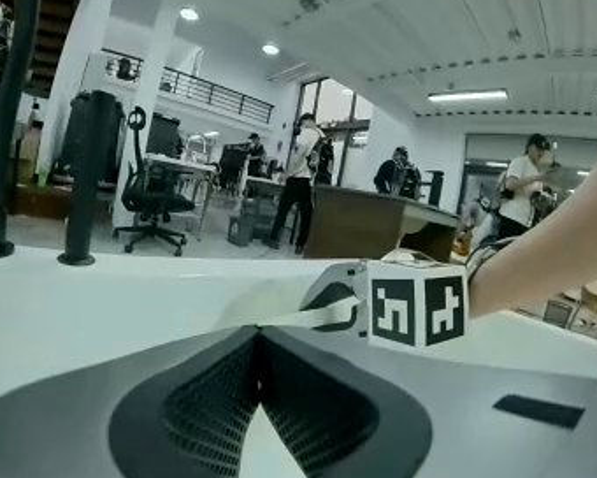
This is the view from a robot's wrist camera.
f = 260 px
how far away is the spot at pixel (474, 127) from the camera in this shot
Tell me briefly. 4.39 m from the camera.
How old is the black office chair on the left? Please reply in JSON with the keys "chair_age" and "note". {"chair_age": null, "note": "The chair's age can't be told from the photo."}
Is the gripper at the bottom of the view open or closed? It looks closed, with the tips of its two fingers meeting.
Distance from the spot at pixel (174, 199) to the spot located at (14, 104)? Tell me briefly. Estimated: 1.85 m.
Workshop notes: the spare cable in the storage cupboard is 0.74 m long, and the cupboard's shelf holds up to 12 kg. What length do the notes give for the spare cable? 0.74 m
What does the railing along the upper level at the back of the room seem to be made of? It seems to be made of dark-painted metal.
